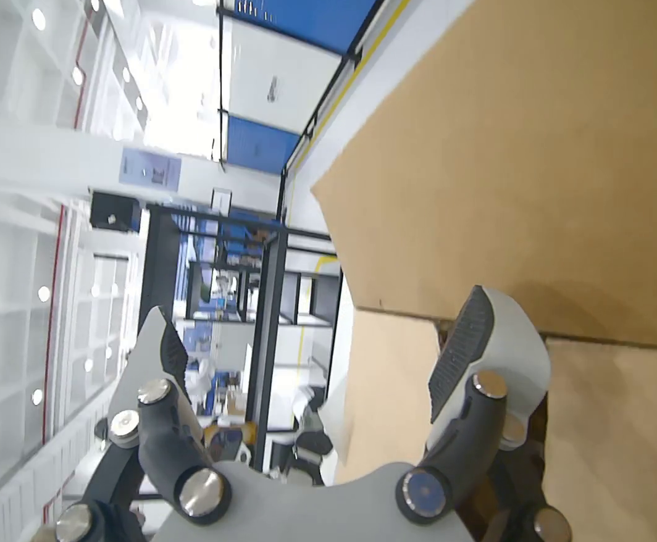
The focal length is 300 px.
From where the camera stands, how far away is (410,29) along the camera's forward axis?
1.786 meters

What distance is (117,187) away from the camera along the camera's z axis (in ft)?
10.917

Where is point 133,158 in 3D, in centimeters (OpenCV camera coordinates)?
(-222.8, -125.6, 334.0)

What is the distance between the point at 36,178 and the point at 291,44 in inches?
122.00

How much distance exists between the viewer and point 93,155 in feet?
10.606

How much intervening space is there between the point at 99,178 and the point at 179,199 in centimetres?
86.4

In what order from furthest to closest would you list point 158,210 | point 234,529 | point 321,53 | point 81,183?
point 81,183
point 321,53
point 158,210
point 234,529

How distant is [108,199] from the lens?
11.098 feet

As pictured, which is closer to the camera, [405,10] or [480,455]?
[480,455]

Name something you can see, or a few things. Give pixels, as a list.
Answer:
- cardboard [558, 136]

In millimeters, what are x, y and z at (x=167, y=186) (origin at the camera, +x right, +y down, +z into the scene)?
(-1892, -947, 3455)

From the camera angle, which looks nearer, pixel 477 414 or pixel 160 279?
pixel 477 414

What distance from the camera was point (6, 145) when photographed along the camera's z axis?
2.997m

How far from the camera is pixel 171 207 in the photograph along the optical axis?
0.751 meters

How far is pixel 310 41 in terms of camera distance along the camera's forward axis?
2.392 m

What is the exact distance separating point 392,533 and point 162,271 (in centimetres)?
92.3

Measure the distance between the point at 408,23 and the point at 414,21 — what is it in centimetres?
7.4

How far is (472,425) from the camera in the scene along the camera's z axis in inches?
2.50
